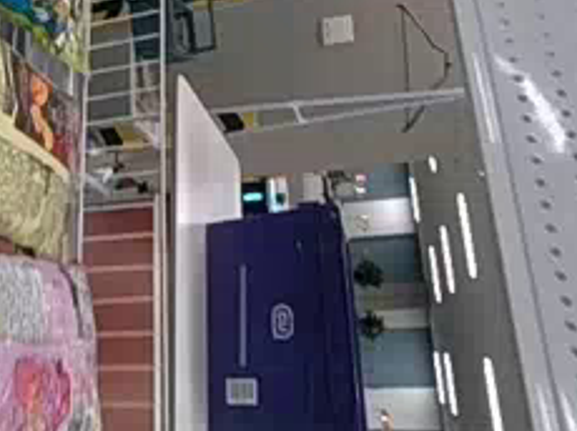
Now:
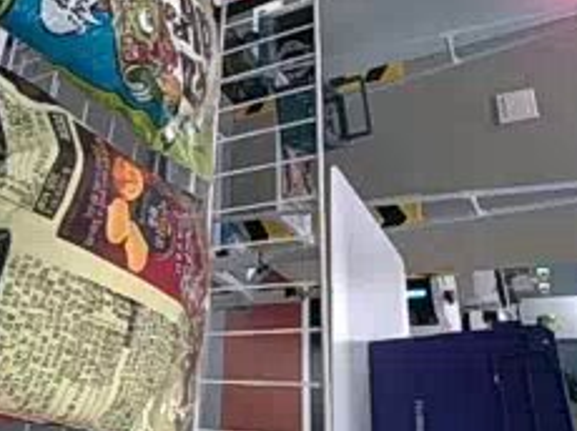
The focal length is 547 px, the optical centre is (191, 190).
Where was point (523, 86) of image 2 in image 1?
[342, 13]
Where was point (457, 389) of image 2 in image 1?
[271, 255]
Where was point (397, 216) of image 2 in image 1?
[236, 123]
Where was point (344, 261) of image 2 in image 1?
[188, 158]
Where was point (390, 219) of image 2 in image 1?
[229, 125]
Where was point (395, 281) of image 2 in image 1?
[230, 177]
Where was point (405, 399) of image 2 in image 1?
[232, 267]
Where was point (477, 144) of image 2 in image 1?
[305, 62]
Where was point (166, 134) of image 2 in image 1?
[57, 42]
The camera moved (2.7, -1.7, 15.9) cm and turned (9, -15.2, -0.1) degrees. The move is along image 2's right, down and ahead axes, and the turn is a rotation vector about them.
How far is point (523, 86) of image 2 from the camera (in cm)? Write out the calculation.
Match in image 1: (342, 13)
Lens distortion: small
Without the rotation = (342, 13) rotated by (-9, 15.2, 0.1) degrees = (505, 90)
Disparity in x = 505 − 523 = -18 px
Pixels from centre = 505 − 191 = 314 px
Depth = (focal length × move right − pixels from centre × move ahead) ÷ disparity = (547 × 2.7 − 314 × 15.9) ÷ (-18) = (1476.9 − 4992.6) ÷ (-18) = -3515.7 ÷ (-18) = 195.3 cm
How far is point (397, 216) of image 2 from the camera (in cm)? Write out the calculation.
Match in image 1: (236, 123)
Lens distortion: small
Without the rotation = (236, 123) rotated by (-9, 15.2, 0.1) degrees = (389, 209)
Disparity in x = 389 − 397 = -8 px, too small to triangulate
Depth ≈ 197.9 cm
